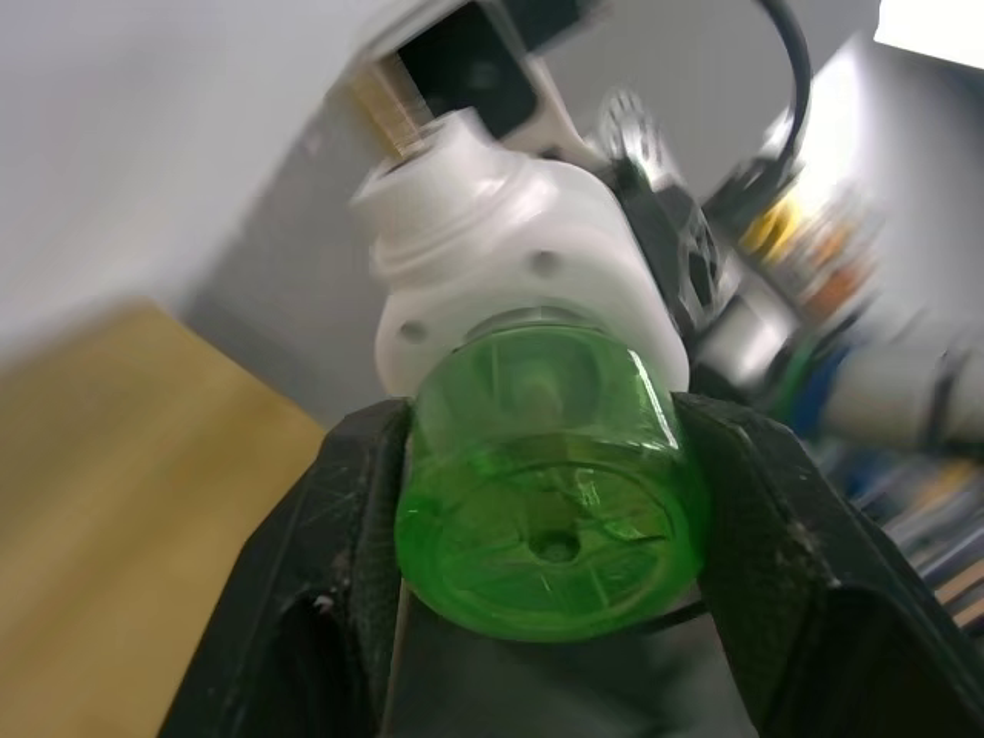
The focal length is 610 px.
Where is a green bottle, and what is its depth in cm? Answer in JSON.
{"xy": [551, 515], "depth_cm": 7.9}
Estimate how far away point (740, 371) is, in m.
0.245
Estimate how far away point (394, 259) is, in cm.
10.1
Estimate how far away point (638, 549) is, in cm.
8.1
